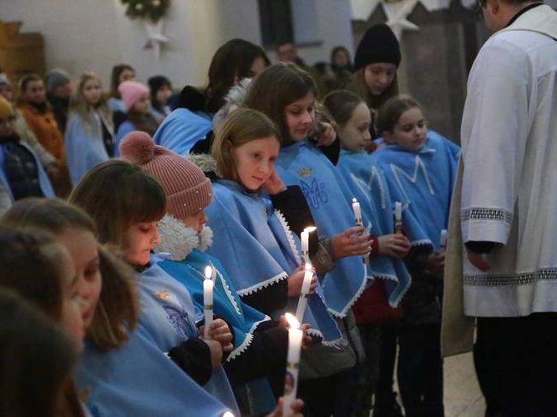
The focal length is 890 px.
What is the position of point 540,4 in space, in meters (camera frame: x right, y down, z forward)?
(1.04, -0.81, 3.53)

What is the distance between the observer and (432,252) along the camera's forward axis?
426 cm

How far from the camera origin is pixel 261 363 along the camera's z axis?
246cm

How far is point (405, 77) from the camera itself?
7.44 meters

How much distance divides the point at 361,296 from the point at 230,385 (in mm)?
1531

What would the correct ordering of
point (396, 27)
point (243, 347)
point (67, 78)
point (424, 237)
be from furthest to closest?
point (67, 78), point (396, 27), point (424, 237), point (243, 347)

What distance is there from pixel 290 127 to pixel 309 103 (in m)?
0.12

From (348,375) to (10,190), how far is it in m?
4.10

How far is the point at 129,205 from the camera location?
215 cm

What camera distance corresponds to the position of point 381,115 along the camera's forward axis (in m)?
4.62

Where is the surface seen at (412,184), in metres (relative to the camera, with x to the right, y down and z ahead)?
(0.67, -0.12, 4.43)

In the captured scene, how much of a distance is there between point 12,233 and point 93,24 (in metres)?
13.2

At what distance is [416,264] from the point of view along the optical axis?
4.25 metres

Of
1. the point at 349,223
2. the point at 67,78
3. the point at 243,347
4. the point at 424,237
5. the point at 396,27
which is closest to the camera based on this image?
the point at 243,347

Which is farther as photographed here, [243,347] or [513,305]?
[513,305]

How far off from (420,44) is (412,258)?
3674mm

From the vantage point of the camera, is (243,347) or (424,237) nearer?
(243,347)

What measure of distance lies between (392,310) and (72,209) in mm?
2391

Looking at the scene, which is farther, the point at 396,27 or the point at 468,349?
the point at 396,27

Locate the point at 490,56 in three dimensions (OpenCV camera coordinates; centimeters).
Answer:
(80, -57, 332)

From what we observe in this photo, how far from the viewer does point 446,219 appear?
4.55 metres

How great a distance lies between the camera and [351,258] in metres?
3.60

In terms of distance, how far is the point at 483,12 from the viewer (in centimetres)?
363
